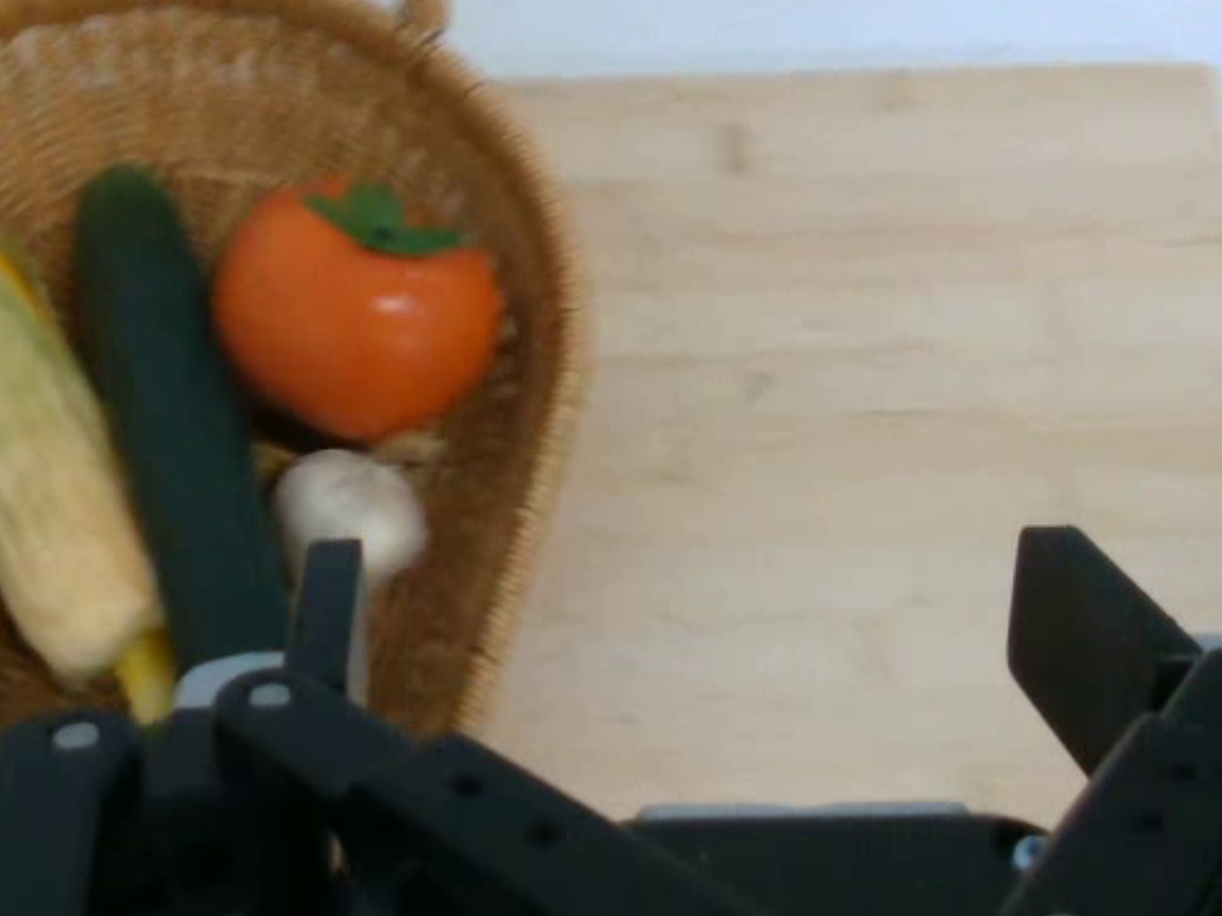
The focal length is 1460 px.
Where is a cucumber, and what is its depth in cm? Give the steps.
Pixel: (180, 438)
Edge pixels: (113, 434), (239, 397)
Size in the image = sqrt((239 - 113)^2 + (434 - 397)^2) = 131 px
Physical size: about 3.9 cm
Distance from the camera = focal length * physical size / size in the image = 1460 * 3.9 / 131 = 43.5 cm
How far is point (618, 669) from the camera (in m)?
0.48
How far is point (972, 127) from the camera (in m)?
0.56
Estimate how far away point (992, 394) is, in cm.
51.7
